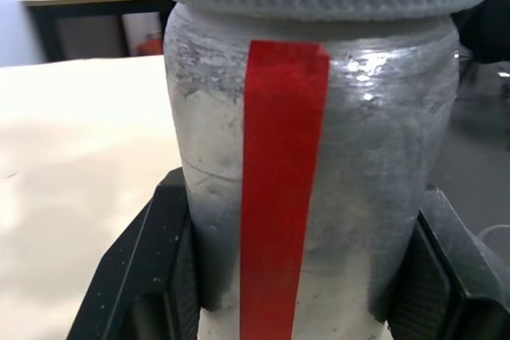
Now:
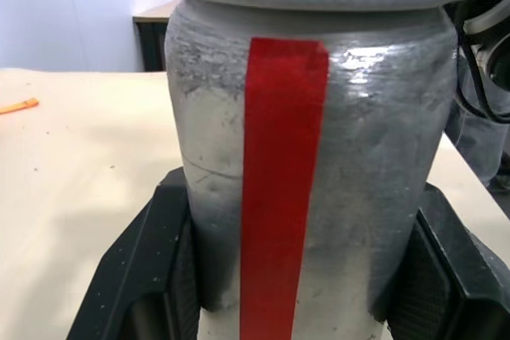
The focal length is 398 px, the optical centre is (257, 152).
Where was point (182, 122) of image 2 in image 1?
on the gripper
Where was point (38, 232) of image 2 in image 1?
out of view
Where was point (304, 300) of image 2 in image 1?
moved
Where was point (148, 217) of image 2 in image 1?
on the gripper
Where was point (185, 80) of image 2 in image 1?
on the gripper
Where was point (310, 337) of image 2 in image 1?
moved
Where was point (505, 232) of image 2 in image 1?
hidden
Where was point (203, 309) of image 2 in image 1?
on the gripper
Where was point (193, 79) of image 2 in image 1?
on the gripper
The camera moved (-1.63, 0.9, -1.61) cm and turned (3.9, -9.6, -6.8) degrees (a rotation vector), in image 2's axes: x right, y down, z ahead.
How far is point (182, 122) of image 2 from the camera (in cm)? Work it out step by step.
Match in image 1: it moves with the camera, so can't triangulate
Depth ~ 6.2 cm
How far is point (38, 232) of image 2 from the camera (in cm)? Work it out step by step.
Match in image 1: out of view, so can't triangulate
Depth ~ 35.5 cm
